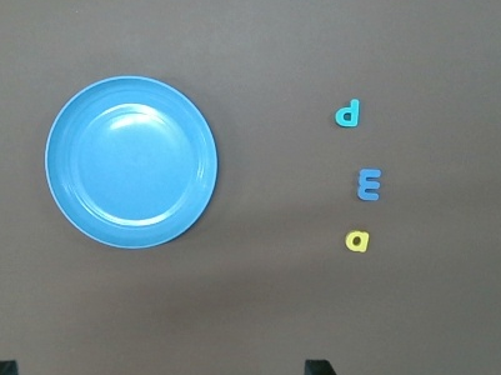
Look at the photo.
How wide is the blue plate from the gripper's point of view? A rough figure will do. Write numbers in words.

Twenty centimetres.

